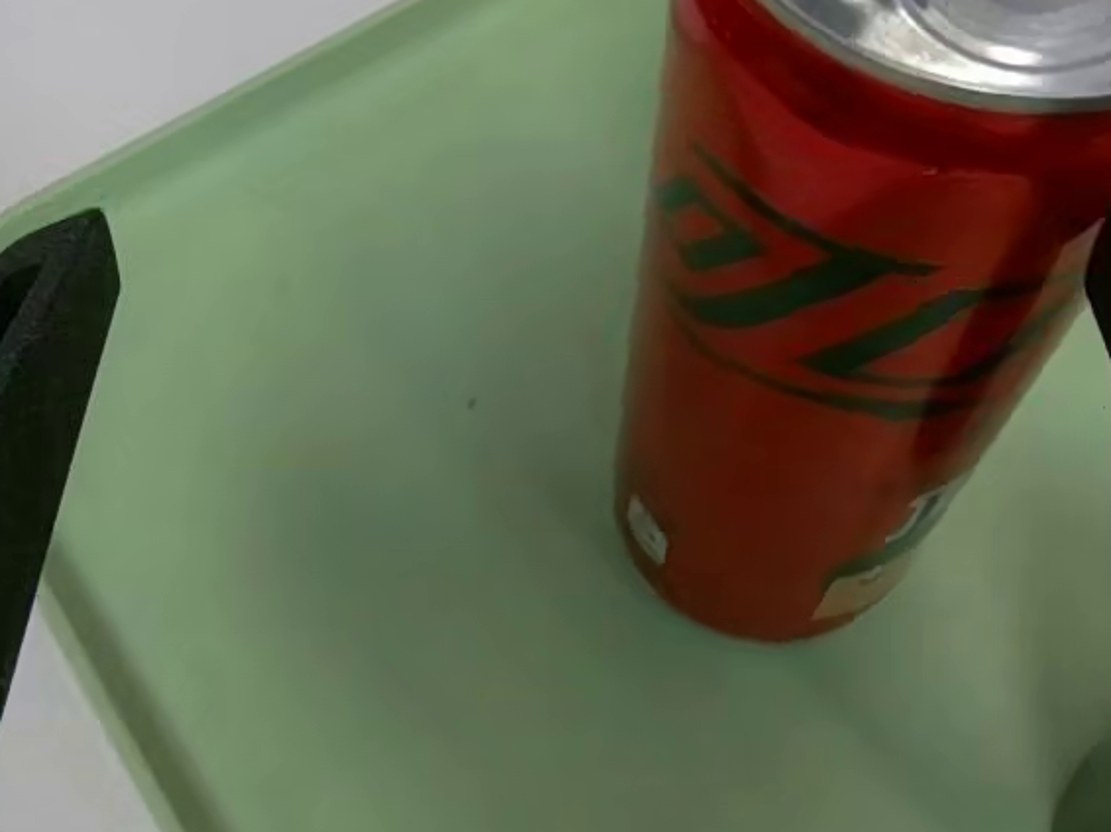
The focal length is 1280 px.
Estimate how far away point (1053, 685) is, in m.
0.23
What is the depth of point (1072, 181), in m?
0.12
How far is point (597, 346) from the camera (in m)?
0.27
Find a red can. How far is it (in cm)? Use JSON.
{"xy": [890, 240], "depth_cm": 13.0}
